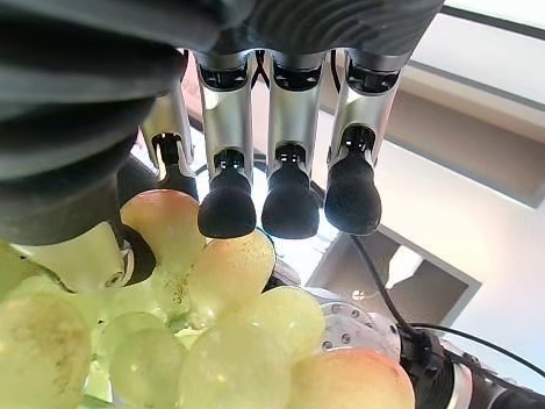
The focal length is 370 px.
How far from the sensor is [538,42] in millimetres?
1295

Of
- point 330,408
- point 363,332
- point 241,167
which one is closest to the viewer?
point 330,408

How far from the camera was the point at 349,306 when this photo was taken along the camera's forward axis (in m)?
0.28

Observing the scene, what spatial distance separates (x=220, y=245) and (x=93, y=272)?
0.05 m

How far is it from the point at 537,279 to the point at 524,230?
0.17 meters

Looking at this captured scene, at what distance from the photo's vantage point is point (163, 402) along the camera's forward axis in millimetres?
114

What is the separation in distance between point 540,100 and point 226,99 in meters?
1.50

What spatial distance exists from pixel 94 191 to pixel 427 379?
0.840ft

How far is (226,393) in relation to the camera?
100mm

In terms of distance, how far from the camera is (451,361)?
255 millimetres

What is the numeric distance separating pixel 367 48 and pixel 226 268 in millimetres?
82

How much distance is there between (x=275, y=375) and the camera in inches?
4.12

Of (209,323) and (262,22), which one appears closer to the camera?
(262,22)

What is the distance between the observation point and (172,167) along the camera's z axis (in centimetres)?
15.0

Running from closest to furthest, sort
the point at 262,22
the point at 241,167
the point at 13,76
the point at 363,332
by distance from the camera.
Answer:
the point at 13,76 → the point at 262,22 → the point at 241,167 → the point at 363,332

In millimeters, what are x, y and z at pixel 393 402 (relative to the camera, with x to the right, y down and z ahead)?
(35, 58, 103)

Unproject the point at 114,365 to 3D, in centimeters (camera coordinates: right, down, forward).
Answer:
(-5.5, 5.6, 12.2)

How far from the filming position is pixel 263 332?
0.374ft

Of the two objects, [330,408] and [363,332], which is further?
[363,332]

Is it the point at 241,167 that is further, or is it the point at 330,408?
the point at 241,167

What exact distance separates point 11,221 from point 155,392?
80 millimetres

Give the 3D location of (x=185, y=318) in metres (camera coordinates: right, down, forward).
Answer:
(-0.033, 0.044, 0.137)

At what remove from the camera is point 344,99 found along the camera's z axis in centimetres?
12.6
